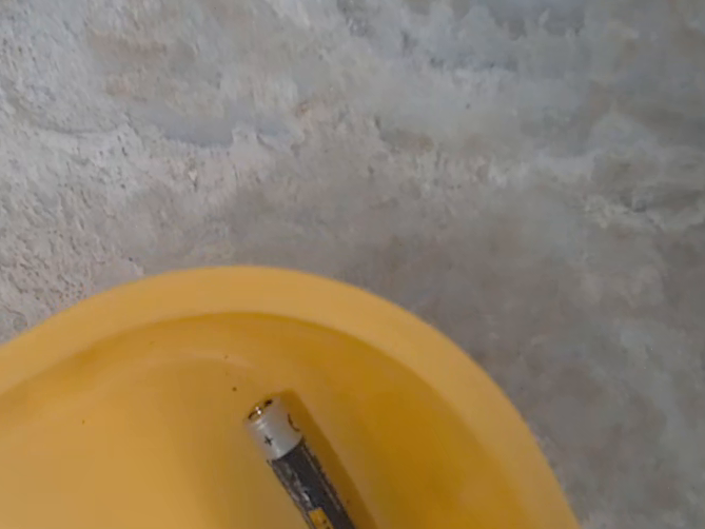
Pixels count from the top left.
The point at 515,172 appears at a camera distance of 18 cm.
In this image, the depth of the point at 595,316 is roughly 19 cm.
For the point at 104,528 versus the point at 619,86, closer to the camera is the point at 104,528.
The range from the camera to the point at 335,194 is 17 cm.
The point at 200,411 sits 16 cm from the camera.
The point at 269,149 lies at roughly 16 cm from the camera.
